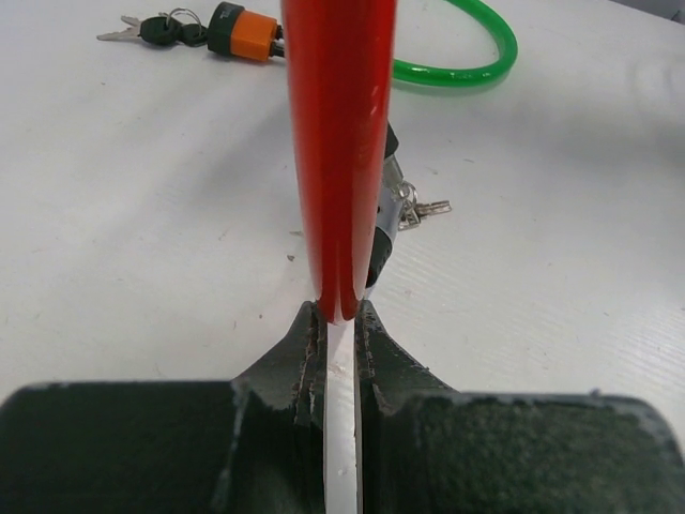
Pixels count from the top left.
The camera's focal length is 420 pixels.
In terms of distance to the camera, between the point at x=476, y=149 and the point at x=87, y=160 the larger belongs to the point at x=476, y=149.
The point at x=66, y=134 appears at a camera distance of 23.7 cm.
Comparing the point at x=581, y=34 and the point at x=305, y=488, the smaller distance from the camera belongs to the point at x=305, y=488.
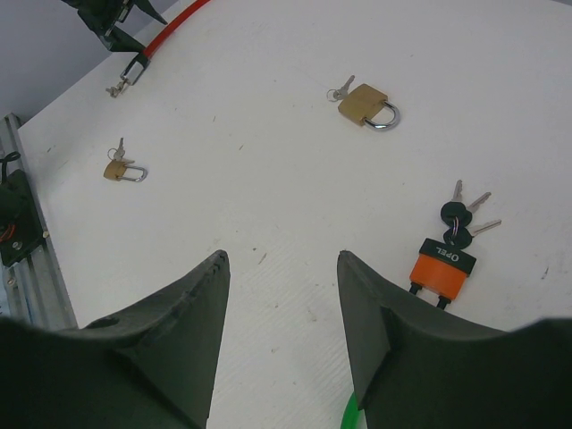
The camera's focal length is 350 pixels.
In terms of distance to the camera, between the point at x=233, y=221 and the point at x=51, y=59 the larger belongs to the point at x=51, y=59.
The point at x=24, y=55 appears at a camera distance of 69.7 cm.
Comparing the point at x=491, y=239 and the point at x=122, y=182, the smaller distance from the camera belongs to the point at x=491, y=239.
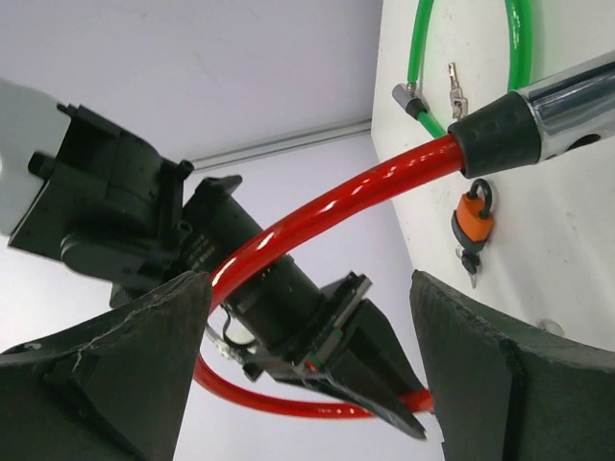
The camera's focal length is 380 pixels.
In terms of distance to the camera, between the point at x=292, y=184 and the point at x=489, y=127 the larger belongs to the point at x=292, y=184.
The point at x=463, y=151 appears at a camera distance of 12.8 cm.
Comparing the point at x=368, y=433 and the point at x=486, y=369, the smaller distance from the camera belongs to the point at x=486, y=369.
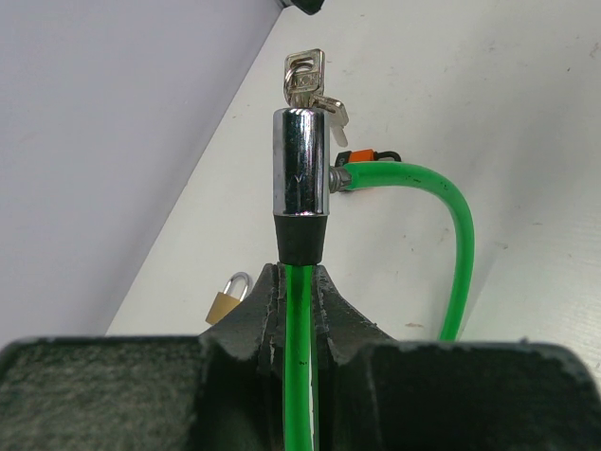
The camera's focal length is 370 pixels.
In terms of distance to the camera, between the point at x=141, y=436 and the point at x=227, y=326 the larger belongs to the point at x=227, y=326.
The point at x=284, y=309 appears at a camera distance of 11.9 cm.
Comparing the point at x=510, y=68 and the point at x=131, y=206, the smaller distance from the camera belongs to the point at x=510, y=68.
